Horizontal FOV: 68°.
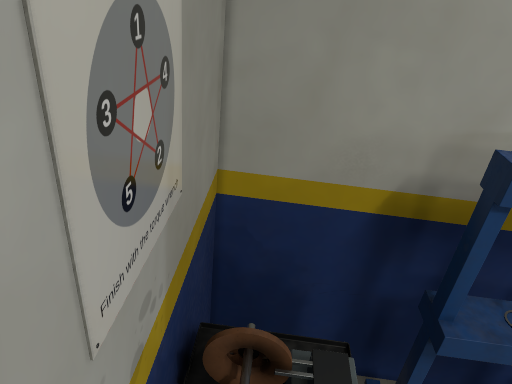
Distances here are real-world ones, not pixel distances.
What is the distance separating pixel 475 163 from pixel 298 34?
0.866m

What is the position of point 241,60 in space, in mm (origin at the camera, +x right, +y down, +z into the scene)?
(-53, -485, 1389)

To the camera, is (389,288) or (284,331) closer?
(389,288)

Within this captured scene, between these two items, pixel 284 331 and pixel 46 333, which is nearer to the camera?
pixel 46 333

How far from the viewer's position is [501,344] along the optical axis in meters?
1.342

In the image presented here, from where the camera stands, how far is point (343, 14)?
1.285 m

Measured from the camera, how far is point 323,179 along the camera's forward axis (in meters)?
1.596

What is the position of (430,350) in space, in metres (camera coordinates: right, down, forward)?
(0.694, 0.630, 1.499)

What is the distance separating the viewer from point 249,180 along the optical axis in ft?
5.349

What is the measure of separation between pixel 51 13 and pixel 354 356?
2203 millimetres

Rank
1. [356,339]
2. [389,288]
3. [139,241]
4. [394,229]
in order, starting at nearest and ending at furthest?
1. [139,241]
2. [394,229]
3. [389,288]
4. [356,339]

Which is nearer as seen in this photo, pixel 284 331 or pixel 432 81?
pixel 432 81

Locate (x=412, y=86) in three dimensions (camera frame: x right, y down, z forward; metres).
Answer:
(0.573, -0.386, 1.379)

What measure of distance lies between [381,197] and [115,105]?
132.5 centimetres

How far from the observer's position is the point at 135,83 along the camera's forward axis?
0.576 m

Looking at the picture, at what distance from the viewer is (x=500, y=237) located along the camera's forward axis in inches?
65.20

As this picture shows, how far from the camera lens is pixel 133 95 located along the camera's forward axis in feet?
1.884

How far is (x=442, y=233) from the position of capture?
1673 millimetres

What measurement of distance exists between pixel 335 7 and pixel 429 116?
53.6 centimetres

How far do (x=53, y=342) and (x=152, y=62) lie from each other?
446mm

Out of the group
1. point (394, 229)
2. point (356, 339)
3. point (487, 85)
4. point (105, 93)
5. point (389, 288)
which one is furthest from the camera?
point (356, 339)

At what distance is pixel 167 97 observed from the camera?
0.749 metres

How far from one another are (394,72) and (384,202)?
0.547 metres
